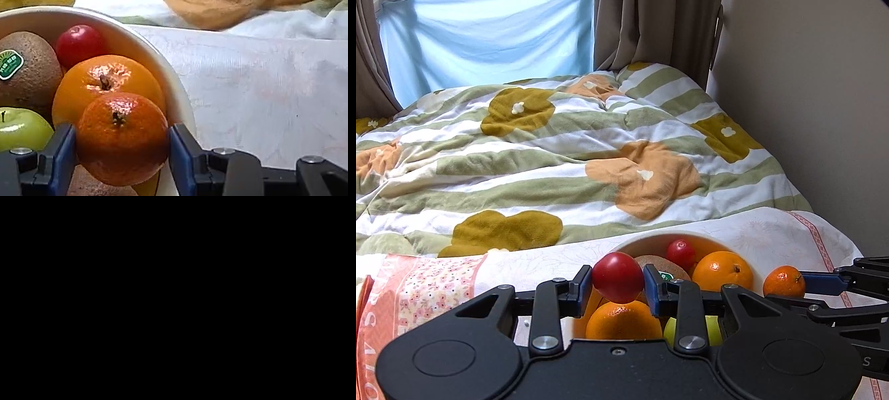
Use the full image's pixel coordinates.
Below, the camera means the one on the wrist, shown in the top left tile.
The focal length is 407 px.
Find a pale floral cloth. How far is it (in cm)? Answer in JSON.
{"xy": [303, 105], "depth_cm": 24.1}
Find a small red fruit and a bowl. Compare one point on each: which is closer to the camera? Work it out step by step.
Small red fruit: at (80, 40), depth ≈ 24.8 cm
Bowl: at (170, 78), depth ≈ 22.5 cm
Compare the depths: 22.5 < 24.8
Closer: bowl
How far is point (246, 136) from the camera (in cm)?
23.5
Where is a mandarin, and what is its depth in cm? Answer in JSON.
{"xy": [123, 138], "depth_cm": 12.8}
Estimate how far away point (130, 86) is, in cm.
20.5
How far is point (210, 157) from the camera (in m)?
0.104
